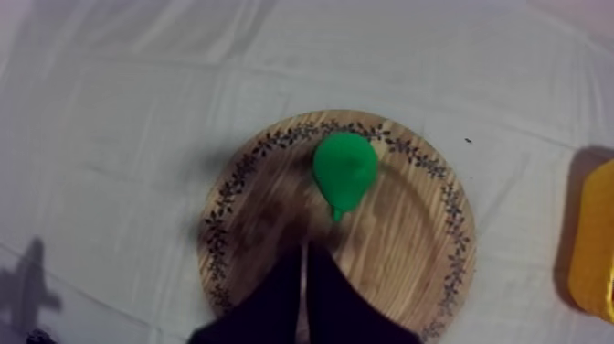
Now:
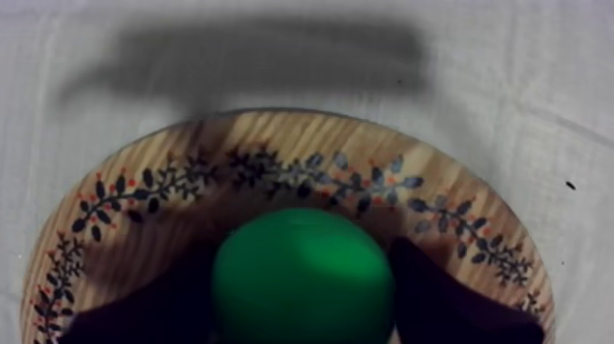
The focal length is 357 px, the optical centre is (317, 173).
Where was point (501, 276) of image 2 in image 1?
[429, 173]
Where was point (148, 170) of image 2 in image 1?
[288, 129]
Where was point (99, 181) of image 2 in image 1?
[266, 133]
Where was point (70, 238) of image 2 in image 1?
[248, 157]
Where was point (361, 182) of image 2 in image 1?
[365, 133]
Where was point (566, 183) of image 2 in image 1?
[466, 139]
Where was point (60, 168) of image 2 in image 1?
[243, 132]
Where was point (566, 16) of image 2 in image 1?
[460, 66]
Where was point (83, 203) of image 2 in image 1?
[257, 142]
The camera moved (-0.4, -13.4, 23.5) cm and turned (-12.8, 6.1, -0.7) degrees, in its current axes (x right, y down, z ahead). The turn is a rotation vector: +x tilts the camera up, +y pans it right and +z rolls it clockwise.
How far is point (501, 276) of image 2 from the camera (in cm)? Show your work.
In image 1: (429, 173)
Lens distortion: too large to triangulate
Depth by eye ≈ 14.8 cm
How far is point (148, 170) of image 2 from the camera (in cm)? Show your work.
In image 1: (288, 129)
Lens distortion: too large to triangulate
Depth by eye ≈ 13.2 cm
